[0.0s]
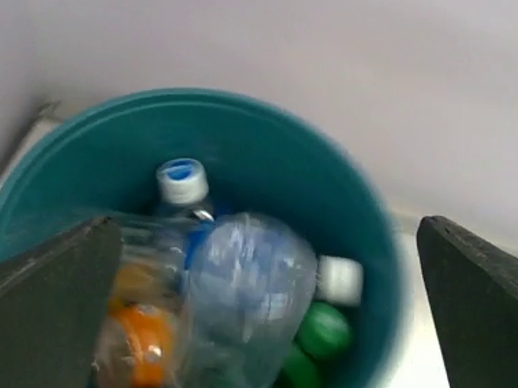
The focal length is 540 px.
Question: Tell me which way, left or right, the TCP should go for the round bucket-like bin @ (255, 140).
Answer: left

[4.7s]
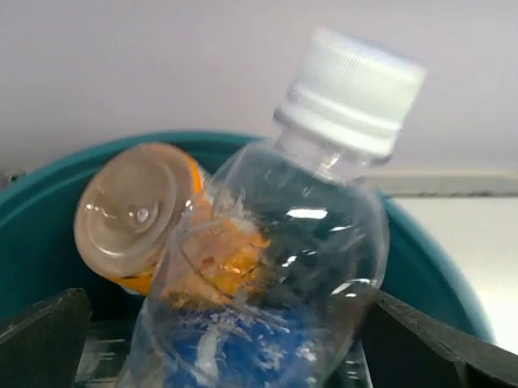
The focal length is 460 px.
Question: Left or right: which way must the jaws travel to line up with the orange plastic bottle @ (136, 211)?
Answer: left

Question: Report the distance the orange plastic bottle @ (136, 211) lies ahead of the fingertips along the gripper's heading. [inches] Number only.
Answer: 2.3

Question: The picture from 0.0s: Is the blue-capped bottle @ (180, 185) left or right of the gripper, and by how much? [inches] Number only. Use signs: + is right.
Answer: -3.0

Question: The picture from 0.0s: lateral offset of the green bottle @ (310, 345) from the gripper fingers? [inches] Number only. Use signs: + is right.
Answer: +0.9

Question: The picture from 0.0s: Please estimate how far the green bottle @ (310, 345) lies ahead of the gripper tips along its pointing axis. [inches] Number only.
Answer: 2.1

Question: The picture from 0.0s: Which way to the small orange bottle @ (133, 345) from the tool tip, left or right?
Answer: left

